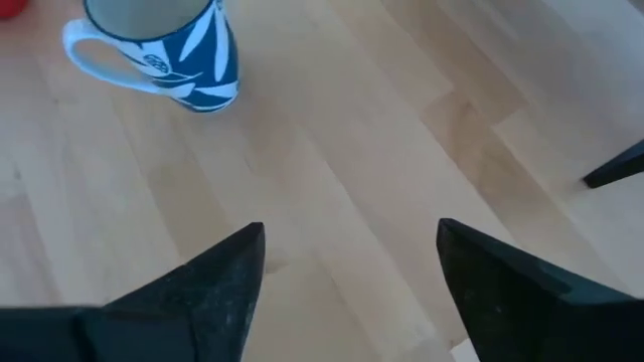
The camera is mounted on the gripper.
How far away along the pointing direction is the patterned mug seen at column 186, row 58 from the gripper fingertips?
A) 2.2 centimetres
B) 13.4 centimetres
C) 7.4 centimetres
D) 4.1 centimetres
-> B
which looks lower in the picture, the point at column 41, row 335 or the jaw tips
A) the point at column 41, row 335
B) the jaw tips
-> A
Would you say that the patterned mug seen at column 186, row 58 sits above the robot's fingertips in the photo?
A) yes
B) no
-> A
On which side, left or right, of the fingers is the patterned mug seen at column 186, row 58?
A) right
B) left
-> B
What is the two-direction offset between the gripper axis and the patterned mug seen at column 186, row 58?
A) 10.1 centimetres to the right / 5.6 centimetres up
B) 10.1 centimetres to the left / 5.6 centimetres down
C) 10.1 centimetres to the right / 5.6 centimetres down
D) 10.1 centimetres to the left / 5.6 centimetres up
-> D
